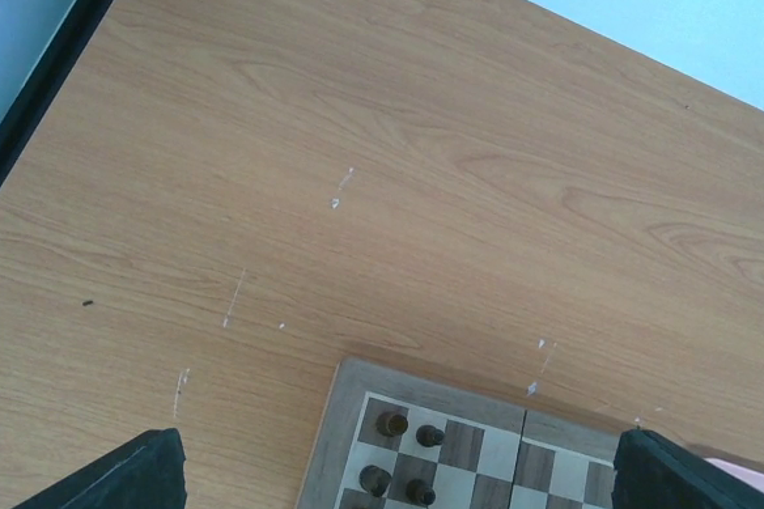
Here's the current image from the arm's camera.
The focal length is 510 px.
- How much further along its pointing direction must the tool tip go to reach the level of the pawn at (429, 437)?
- 19.9 centimeters
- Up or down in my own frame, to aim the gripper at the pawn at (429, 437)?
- down
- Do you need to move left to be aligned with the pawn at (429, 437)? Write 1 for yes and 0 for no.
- 0
